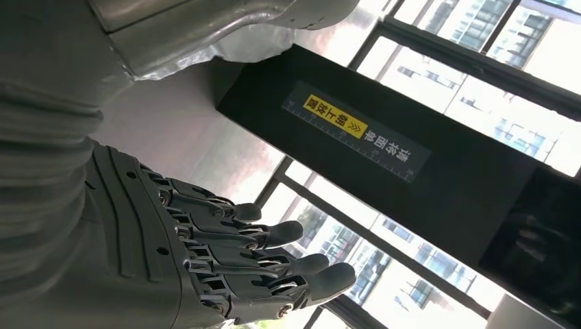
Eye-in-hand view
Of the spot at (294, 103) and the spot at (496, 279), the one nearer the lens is the spot at (496, 279).
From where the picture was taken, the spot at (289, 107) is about forty-one centimetres away.
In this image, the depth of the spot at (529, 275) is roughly thirty-one centimetres.
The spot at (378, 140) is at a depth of thirty-eight centimetres.
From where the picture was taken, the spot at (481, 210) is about thirty-three centimetres away.
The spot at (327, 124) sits forty centimetres from the camera.
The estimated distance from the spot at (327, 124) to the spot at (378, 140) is seven centimetres.
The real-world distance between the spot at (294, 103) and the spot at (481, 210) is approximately twenty-seven centimetres.
